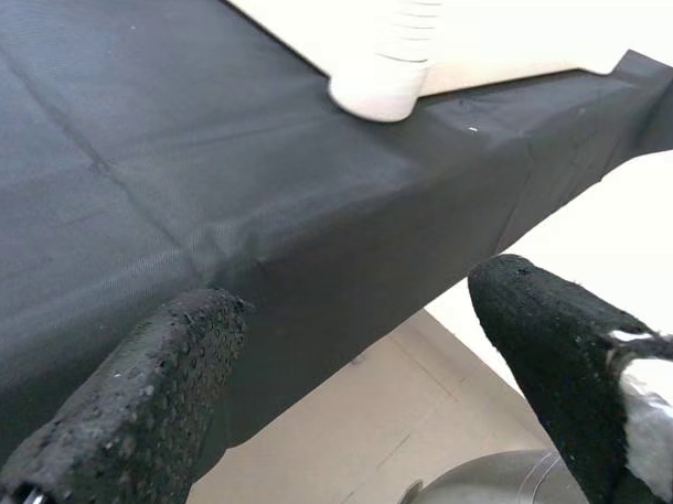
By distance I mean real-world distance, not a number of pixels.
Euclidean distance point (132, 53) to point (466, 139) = 20 cm
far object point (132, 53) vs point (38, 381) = point (132, 53)
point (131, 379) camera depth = 6 cm
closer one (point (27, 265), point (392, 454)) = point (27, 265)
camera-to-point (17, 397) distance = 12 cm
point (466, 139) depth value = 27 cm
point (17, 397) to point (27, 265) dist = 4 cm
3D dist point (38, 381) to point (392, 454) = 82 cm
